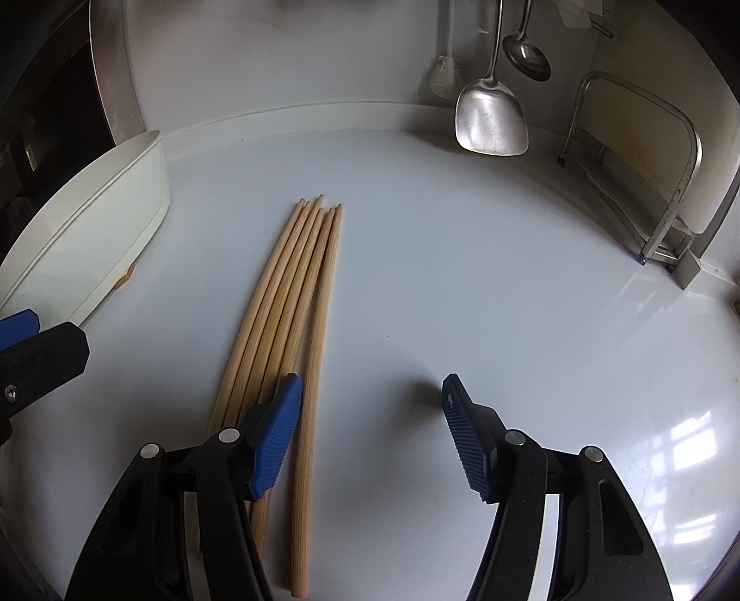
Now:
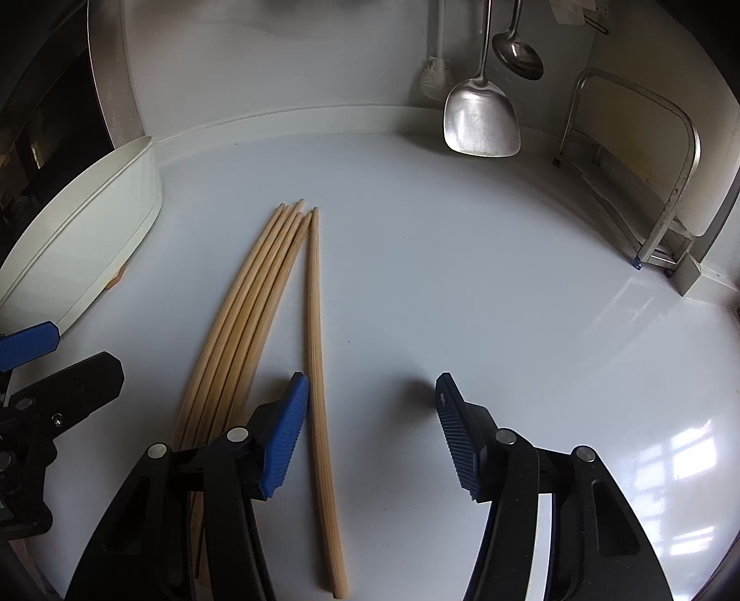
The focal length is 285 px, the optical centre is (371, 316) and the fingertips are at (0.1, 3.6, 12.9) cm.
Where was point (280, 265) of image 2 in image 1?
[309, 261]
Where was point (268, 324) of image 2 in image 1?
[303, 321]
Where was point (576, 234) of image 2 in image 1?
[583, 231]
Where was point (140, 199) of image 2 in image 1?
[151, 195]
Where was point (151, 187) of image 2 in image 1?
[161, 182]
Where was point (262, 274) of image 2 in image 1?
[290, 271]
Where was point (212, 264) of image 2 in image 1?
[226, 264]
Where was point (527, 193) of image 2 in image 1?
[537, 192]
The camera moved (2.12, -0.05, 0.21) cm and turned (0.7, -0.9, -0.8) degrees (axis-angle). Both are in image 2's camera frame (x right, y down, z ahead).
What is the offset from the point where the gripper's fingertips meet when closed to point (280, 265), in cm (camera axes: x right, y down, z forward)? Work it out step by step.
In image 1: (309, 261)
Lens distortion: small
With the camera's turn undone = (309, 261) rotated by (-0.7, 0.9, 0.8) degrees = (315, 264)
Shift in x = 315 − 280 = 35 px
Pixels from centre = 315 − 371 = -56 px
Depth = (focal length × move right − pixels from centre × move ahead) / shift = (285 × 2.12 − (-56) × 0.21) / 35 = (604.2 − (-11.76)) / 35 = 615.96 / 35 = 17.6 cm
Right of the camera ≈ -5.9 cm
Down from the camera ≈ -3.3 cm
Offset = (right, down, depth) − fingertips = (-5.9, -3.3, 17.6) − (0.1, 3.6, 12.9) = (-6.0, -6.9, 4.7) cm
Between the fingers? no
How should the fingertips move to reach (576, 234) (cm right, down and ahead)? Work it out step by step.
In image 1: (583, 231)
Lens distortion: too large to triangulate
Estimated depth ≈ 20.4 cm
Right of the camera ≈ 18.8 cm
Down from the camera ≈ -7.5 cm
Offset = (right, down, depth) − fingertips = (18.8, -7.5, 20.4) − (0.1, 3.6, 12.9) = (18.7, -11.1, 7.5) cm
Between the fingers? no
